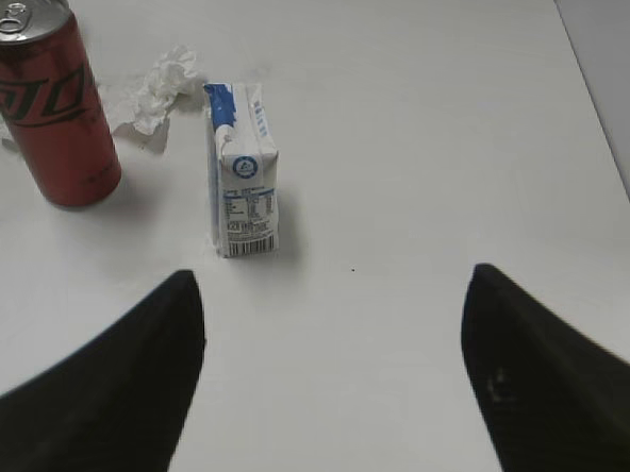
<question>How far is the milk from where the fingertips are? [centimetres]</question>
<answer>The milk is 18.7 centimetres away.</answer>
